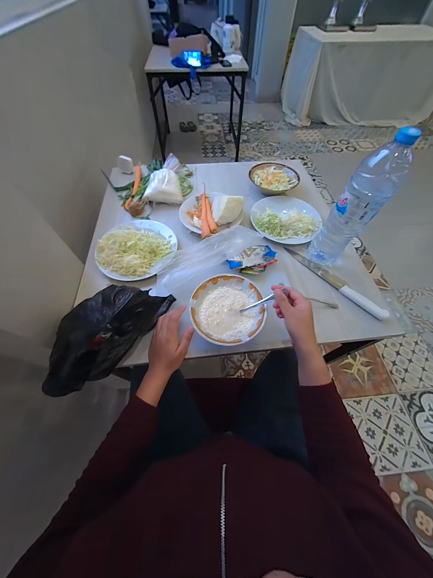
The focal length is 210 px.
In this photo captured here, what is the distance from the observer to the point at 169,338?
419 mm

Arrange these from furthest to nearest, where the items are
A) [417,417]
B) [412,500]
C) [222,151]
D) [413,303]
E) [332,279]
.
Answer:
[222,151] → [413,303] → [417,417] → [412,500] → [332,279]

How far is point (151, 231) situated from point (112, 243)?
13.5cm

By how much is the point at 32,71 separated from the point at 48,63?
0.105 metres

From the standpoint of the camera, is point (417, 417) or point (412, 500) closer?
point (412, 500)

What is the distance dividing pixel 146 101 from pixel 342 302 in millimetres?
2422

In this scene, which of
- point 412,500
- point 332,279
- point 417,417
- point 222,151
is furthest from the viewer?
point 222,151

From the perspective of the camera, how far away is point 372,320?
0.518 m

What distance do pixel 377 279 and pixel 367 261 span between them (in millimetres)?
183

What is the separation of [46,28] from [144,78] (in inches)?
56.01

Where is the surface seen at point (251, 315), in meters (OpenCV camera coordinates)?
(0.079, 0.060, 0.464)

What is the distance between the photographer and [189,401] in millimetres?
602

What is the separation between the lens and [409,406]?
1.033 metres

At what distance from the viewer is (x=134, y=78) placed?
171.3cm

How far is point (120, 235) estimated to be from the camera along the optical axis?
1.770 feet

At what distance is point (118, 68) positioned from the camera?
1.562 meters

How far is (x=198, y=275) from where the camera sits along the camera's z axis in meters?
0.523

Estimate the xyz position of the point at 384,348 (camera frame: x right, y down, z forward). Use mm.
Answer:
(959, 342, 1172)

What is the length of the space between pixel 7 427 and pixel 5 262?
41.9cm

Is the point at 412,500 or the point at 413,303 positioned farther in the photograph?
the point at 413,303

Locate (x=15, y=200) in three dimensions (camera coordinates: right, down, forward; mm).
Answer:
(-482, -211, 493)

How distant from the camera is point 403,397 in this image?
1.056m

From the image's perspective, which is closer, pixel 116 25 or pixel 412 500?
pixel 412 500
